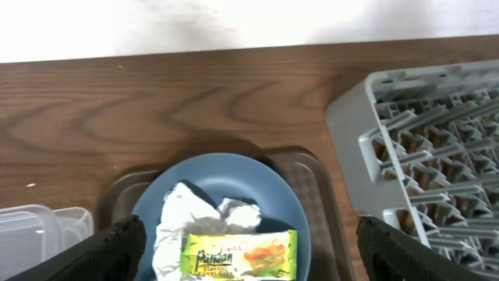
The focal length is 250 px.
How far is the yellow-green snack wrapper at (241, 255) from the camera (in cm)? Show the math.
Real size ≈ 12.9 cm
Edge pixels: (182, 255), (295, 255)
Size in the image = 295 − 182 = 113 px
Depth = focal length × real size / size in the image = 250 × 12.9 / 113 = 28.5 cm
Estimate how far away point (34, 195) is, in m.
0.297
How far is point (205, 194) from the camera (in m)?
0.322
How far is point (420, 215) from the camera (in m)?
0.356
